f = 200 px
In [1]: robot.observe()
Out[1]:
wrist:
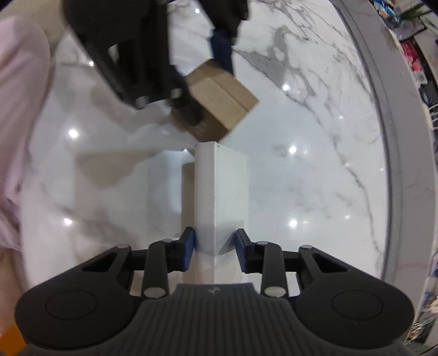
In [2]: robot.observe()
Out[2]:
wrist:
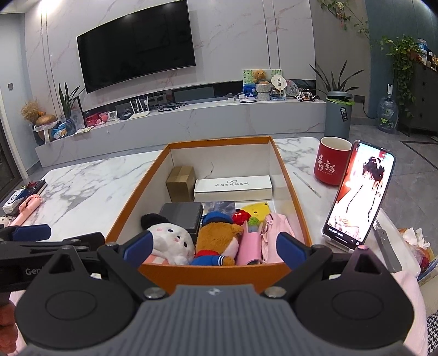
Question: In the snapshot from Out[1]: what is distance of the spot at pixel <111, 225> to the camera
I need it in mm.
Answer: 166mm.

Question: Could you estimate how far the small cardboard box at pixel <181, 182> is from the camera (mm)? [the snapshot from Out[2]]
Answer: 387mm.

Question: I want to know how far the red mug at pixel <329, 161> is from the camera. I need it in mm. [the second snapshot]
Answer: 389mm.

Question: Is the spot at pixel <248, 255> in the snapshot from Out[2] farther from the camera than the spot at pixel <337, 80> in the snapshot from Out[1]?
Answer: No.

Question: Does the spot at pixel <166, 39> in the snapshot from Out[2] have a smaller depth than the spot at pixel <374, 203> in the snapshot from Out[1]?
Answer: No.

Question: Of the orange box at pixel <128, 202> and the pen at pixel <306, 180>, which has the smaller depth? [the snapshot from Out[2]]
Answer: The orange box.

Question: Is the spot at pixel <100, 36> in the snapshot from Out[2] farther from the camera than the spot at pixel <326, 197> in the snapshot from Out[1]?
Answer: Yes.

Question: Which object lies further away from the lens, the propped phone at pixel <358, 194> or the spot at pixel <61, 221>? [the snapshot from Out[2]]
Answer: The spot at pixel <61, 221>.

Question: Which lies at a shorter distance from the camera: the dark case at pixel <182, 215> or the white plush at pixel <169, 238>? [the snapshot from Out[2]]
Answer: The white plush.

